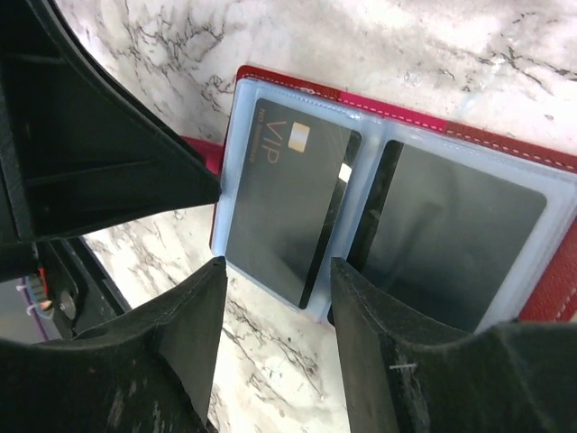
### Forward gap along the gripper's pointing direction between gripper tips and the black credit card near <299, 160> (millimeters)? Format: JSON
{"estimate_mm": 35}

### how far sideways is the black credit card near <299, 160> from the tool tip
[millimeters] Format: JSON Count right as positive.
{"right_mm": 10}

